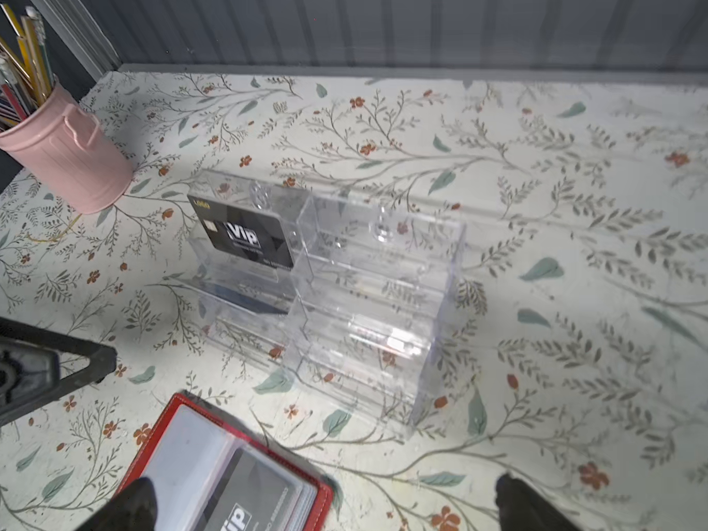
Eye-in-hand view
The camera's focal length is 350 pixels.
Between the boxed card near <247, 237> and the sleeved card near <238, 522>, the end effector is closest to the sleeved card.
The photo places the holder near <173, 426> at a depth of 27.9 centimeters.
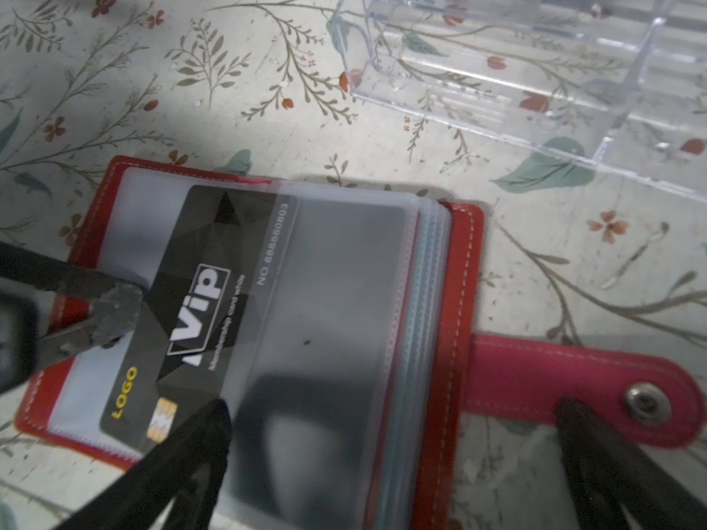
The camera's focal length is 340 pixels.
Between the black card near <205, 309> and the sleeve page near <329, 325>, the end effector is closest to the sleeve page.
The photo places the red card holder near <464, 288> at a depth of 10.9 centimeters.
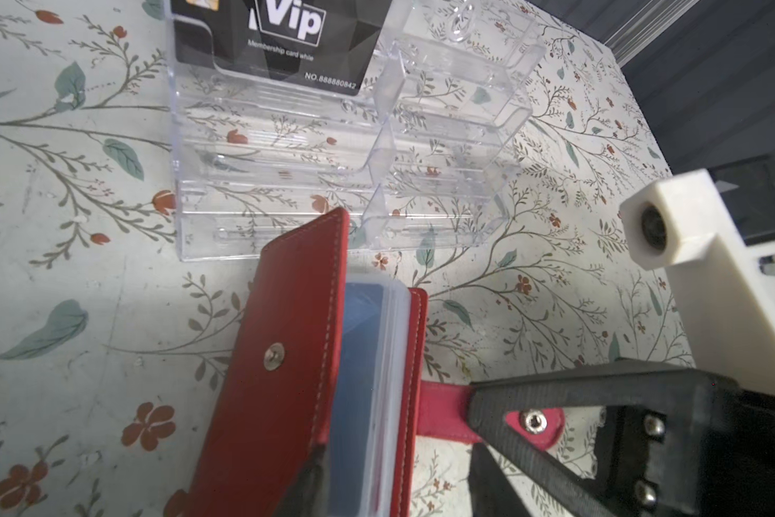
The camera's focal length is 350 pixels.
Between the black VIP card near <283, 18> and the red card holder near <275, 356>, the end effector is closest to the red card holder.
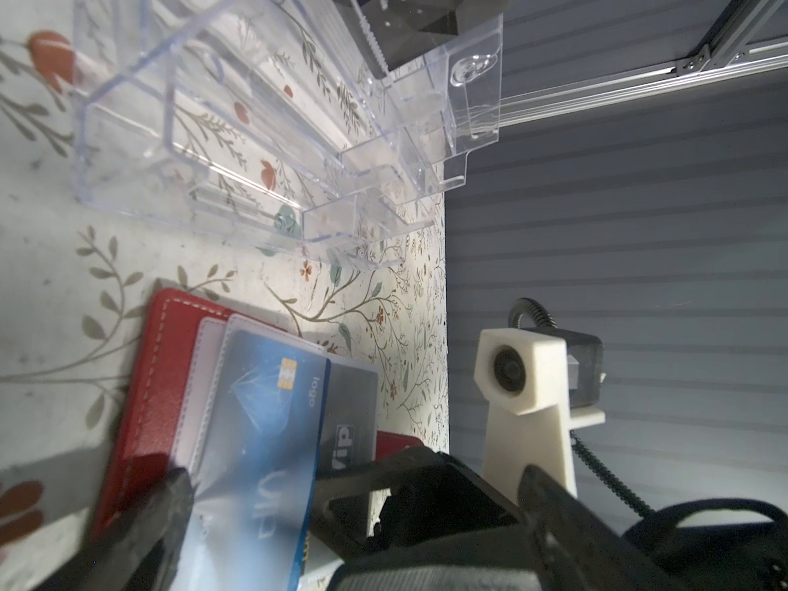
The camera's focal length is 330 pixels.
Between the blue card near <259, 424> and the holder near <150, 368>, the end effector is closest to the blue card.
